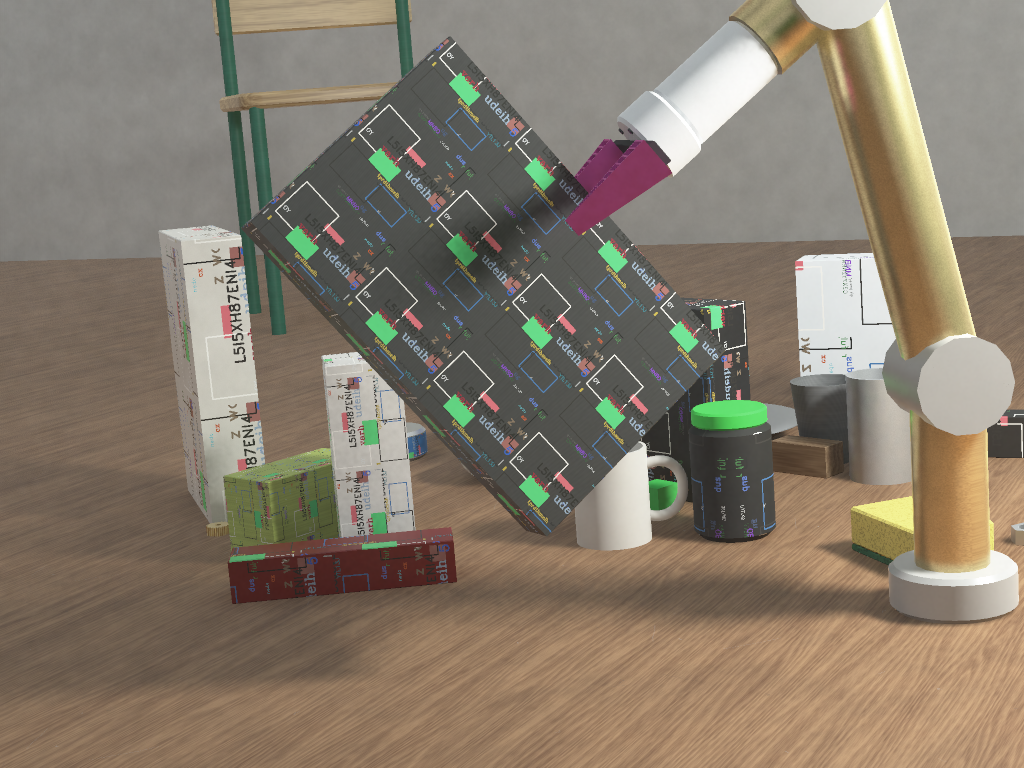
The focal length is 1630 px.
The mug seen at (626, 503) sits 1.49 m from the camera.
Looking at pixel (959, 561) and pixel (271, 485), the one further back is pixel (271, 485).
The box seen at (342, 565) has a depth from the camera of 1.42 m.
